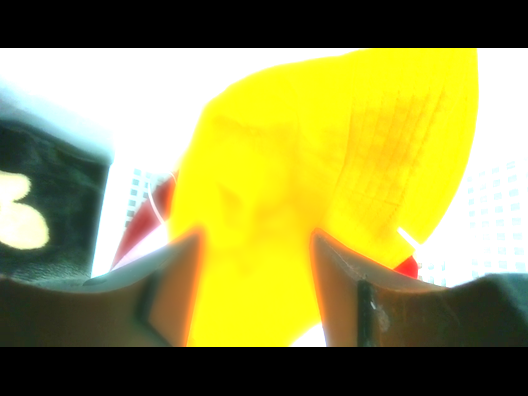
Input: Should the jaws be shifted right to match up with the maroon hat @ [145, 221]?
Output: no
